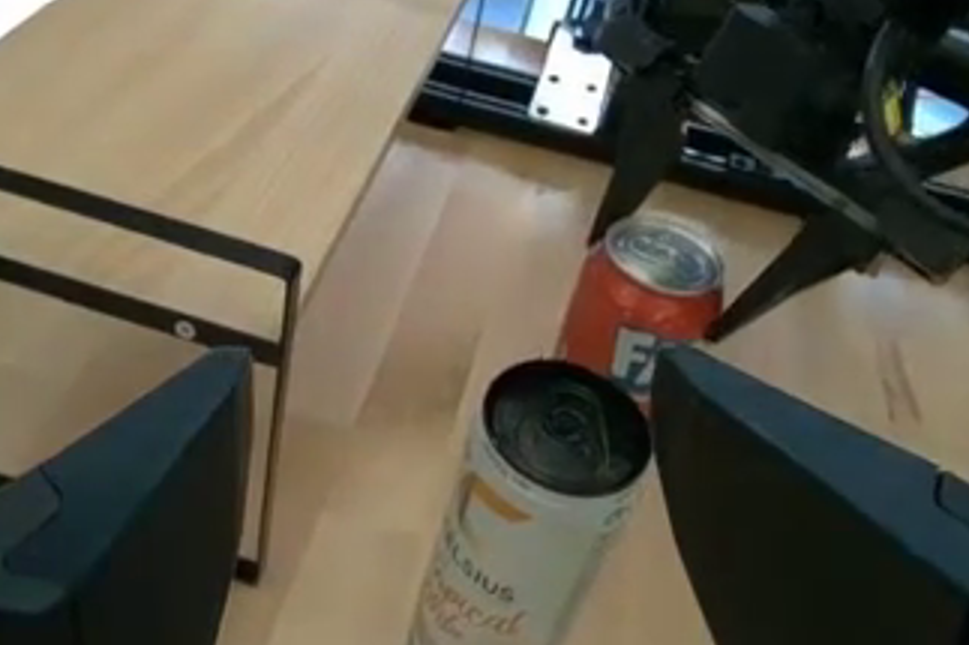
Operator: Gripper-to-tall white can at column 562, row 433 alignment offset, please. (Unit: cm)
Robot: right: 5.3 cm, down: 11.2 cm
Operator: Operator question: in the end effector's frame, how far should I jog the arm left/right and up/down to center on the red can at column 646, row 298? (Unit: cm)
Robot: right: 11.7 cm, down: 12.7 cm
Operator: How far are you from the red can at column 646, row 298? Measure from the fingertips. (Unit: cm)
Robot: approximately 34.6 cm
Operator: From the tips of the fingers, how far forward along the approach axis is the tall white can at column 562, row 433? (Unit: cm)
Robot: approximately 16.6 cm
